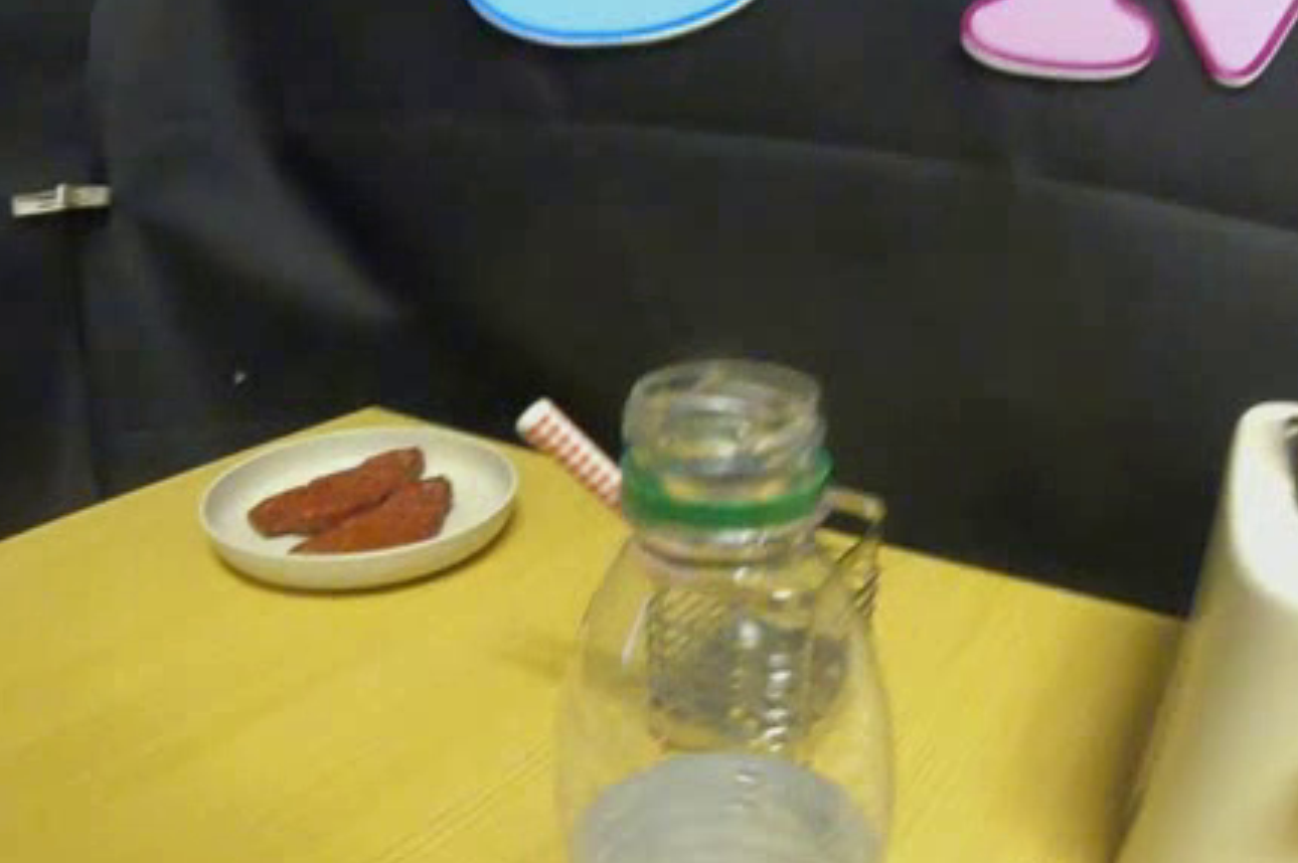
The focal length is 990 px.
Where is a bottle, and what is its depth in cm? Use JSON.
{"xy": [719, 731], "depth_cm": 14.0}
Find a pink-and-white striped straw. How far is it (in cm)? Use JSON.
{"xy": [544, 420], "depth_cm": 32.0}
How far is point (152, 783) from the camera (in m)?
0.334
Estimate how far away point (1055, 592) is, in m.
0.566
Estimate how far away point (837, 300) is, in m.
0.610
